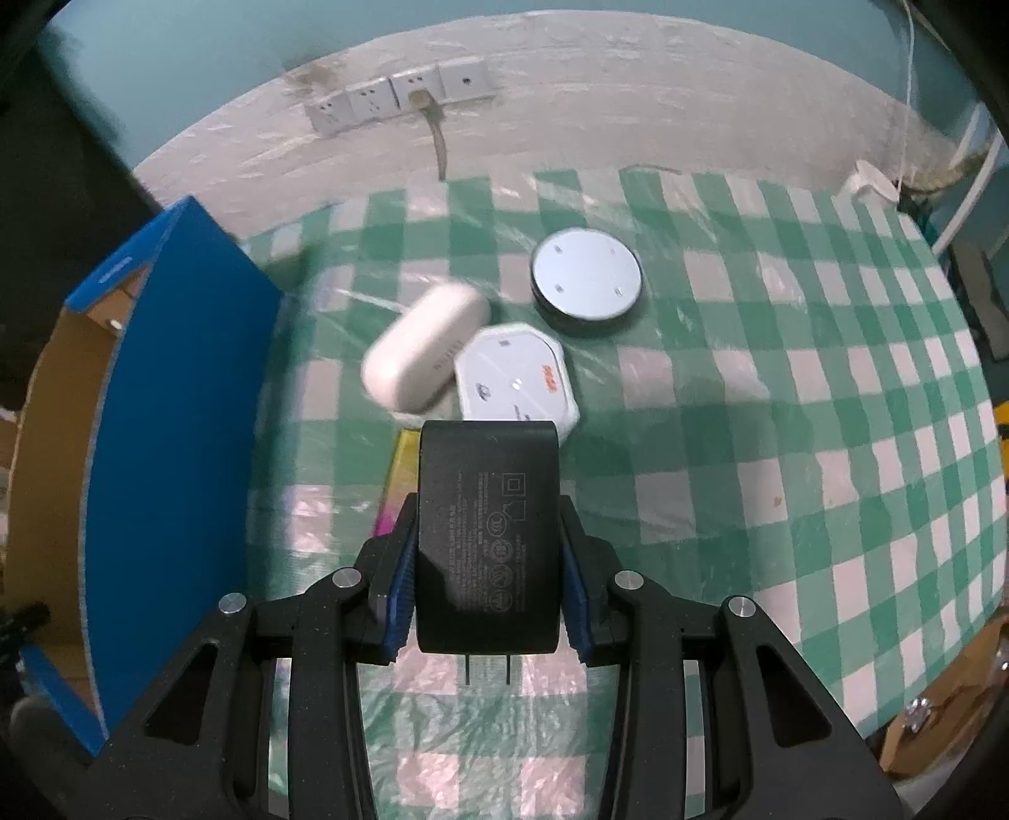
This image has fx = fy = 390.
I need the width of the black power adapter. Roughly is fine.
About 4 centimeters across.
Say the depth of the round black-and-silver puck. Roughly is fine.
17 centimeters, roughly.
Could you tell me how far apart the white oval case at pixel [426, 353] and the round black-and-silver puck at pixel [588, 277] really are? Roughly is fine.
Approximately 8 centimeters.
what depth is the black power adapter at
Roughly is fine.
Maybe 10 centimeters.
